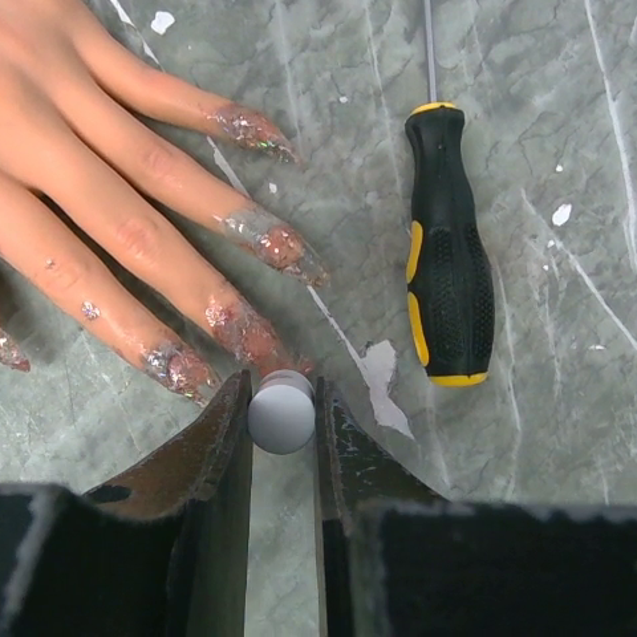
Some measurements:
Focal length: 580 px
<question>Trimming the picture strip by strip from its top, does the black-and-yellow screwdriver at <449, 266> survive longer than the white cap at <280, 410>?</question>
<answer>No.</answer>
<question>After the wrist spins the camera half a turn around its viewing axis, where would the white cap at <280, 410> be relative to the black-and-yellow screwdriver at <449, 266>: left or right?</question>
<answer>Right.</answer>
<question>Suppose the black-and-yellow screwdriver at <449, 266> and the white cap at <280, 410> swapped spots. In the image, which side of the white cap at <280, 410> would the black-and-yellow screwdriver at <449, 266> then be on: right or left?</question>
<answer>Left.</answer>
